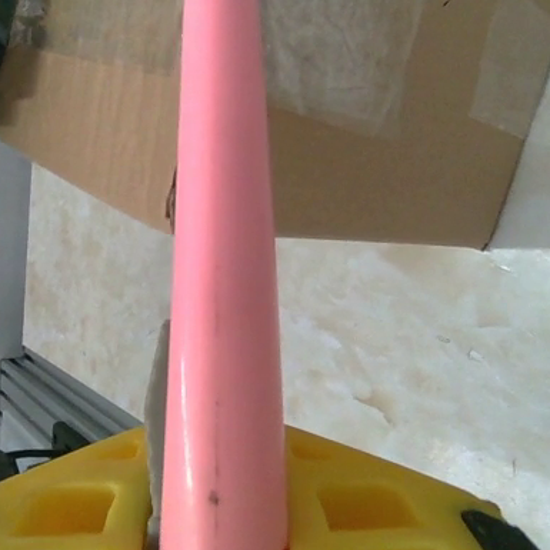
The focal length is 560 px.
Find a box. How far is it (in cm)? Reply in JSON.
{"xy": [417, 9], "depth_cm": 17.3}
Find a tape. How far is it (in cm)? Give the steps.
Location: (522, 40)
Edges: (494, 126), (534, 3)
Span in pixels = sqrt((534 - 494)^2 + (126 - 3)^2) = 129 px
Real span ≈ 4.6 cm
Depth = focal length * real span / span in pixels = 560 * 4.6 / 129 = 20.0 cm
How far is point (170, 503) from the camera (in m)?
0.057
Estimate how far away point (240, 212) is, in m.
0.065
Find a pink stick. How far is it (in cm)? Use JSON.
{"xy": [225, 487], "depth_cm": 5.5}
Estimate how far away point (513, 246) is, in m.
0.235
